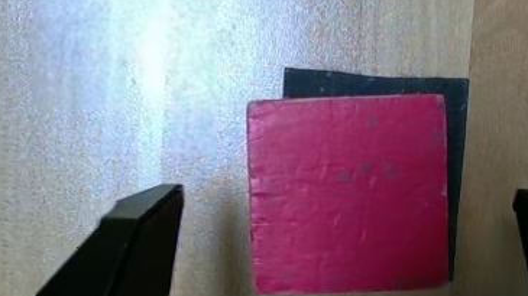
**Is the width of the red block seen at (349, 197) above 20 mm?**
Yes

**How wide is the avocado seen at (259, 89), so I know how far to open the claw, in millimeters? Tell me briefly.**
There isn't an avocado in this view.

